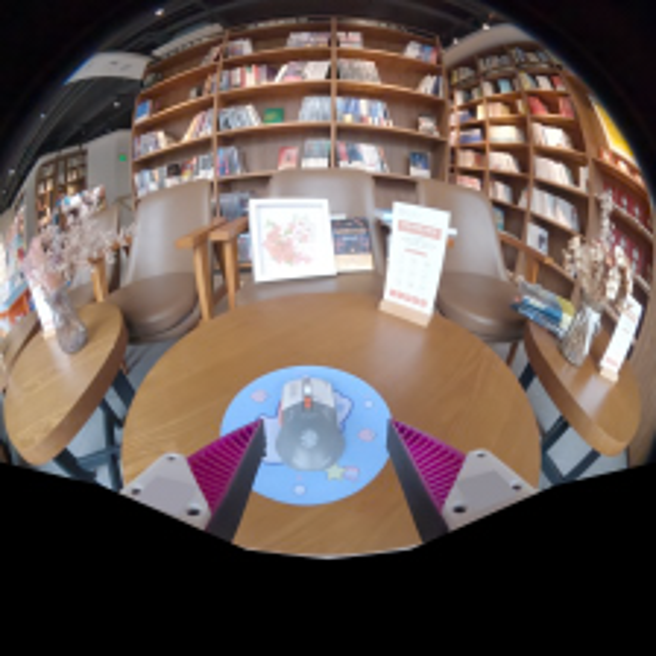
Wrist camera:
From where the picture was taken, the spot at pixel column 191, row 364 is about 0.357 metres away.
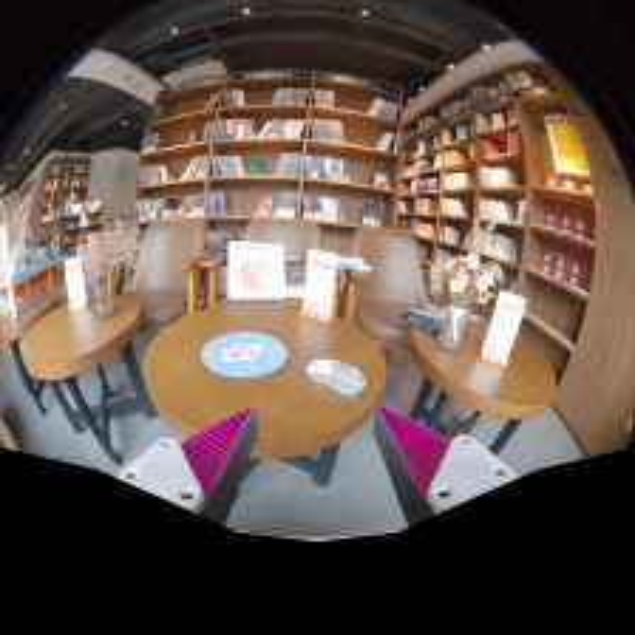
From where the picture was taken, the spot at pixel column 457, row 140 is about 1.984 metres away.
